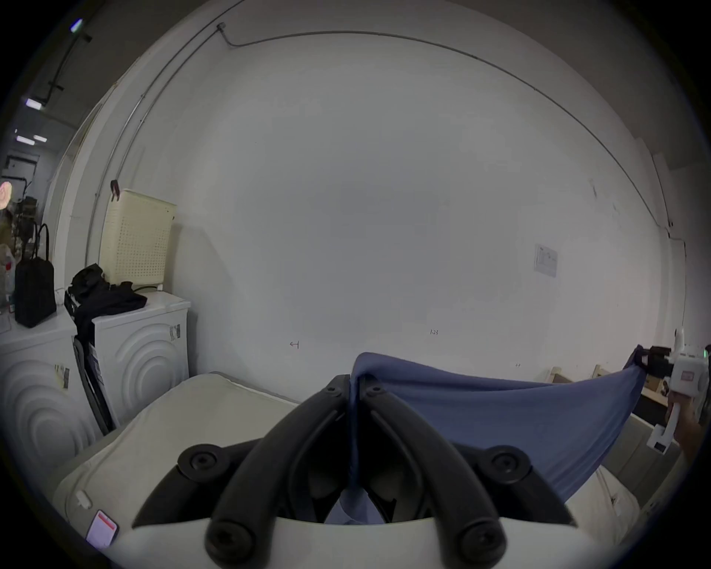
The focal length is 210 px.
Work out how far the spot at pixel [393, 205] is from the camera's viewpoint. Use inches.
36.0 in from the camera.
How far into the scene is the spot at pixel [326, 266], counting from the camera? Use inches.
37.1 in.
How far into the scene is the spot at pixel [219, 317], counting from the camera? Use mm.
Somewhere near 991 mm.
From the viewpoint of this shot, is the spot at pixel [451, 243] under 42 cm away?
no
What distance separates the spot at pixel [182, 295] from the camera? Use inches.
It's about 39.5 in away.
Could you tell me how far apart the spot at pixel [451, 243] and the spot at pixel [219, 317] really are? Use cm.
About 125.8 cm, straight-line.
